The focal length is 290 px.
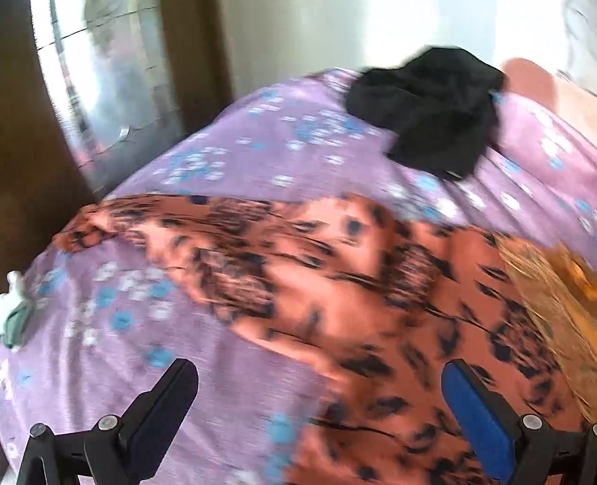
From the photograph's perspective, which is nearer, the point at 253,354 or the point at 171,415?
the point at 171,415

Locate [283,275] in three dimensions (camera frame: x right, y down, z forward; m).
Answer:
(-0.011, 0.025, 0.215)

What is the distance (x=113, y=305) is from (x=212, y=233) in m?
0.125

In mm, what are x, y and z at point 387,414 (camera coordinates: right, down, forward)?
(51, 98, 139)

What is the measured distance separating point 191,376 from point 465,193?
351mm

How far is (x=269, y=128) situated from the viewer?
47.5 cm

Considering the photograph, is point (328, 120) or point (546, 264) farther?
point (328, 120)

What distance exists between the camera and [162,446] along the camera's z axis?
0.066 meters

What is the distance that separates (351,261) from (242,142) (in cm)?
32.6

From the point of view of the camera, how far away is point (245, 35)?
81.4 cm

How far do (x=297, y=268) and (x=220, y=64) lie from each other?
0.906m

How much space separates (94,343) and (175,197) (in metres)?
0.199

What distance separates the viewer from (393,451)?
4.76 inches

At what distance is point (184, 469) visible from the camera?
134 mm

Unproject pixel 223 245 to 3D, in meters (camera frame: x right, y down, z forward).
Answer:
(-0.064, 0.002, 0.244)

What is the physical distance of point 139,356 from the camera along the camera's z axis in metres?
0.198

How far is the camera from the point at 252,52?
871 millimetres

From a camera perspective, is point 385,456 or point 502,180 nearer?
point 385,456

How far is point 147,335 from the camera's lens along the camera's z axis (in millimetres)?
213

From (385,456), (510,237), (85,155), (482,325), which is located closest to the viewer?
(385,456)

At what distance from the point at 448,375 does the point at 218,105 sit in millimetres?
1019

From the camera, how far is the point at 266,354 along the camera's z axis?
0.645 ft

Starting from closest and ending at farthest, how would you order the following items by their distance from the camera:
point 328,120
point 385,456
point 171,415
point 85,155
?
1. point 171,415
2. point 385,456
3. point 328,120
4. point 85,155
